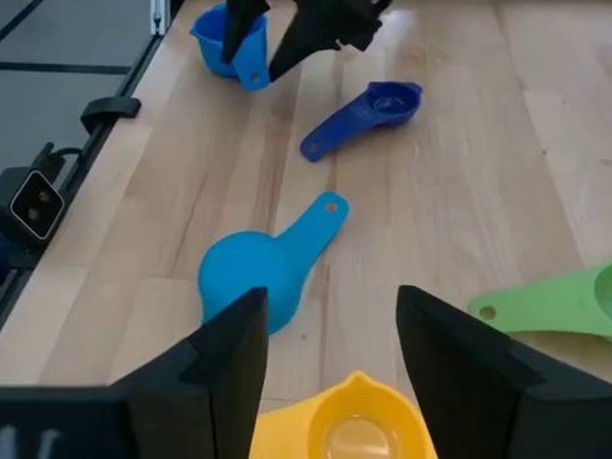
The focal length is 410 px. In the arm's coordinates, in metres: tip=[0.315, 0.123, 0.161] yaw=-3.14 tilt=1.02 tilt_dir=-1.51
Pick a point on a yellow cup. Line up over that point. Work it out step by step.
Yellow cup: at (358, 422)
Where the gripper would land: (336, 434)
Offset right in the picture ≈ 0.014 m
Offset up in the picture ≈ 0.006 m
Picture right, in the arm's axes = (cos(yaw), sin(yaw)) = (cos(-3.14), sin(-3.14)) = (-1.000, -0.002)
Picture up, in the arm's axes = (-sin(yaw), cos(yaw)) = (0.002, -1.000)
Move = offset right * picture right + offset up * picture up = 0.014 * (-1.000, -0.002) + 0.006 * (0.002, -1.000) = (-0.014, -0.006) m
New position = tip + move = (0.315, 0.123) + (-0.014, -0.006) = (0.301, 0.117) m
Length of the move = sqrt((-0.014)^2 + (-0.006)^2) = 0.015 m
Lined up before the move (within 0.02 m)? 0.015 < 0.02, so yes
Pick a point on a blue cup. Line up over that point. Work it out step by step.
Blue cup: at (247, 69)
Where the gripper would land: (336, 434)
Offset right in the picture ≈ -0.063 m
Offset up in the picture ≈ 0.318 m
Picture right, in the arm's axes = (cos(yaw), sin(yaw)) = (cos(-3.14), sin(-3.14)) = (-1.000, -0.002)
Picture up, in the arm's axes = (-sin(yaw), cos(yaw)) = (0.002, -1.000)
Move = offset right * picture right + offset up * picture up = -0.063 * (-1.000, -0.002) + 0.318 * (0.002, -1.000) = (0.064, -0.318) m
New position = tip + move = (0.315, 0.123) + (0.064, -0.318) = (0.379, -0.195) m
Length of the move = sqrt(0.064^2 + (-0.318)^2) = 0.324 m
Lined up before the move (within 0.02 m)? 0.324 >= 0.02, so no
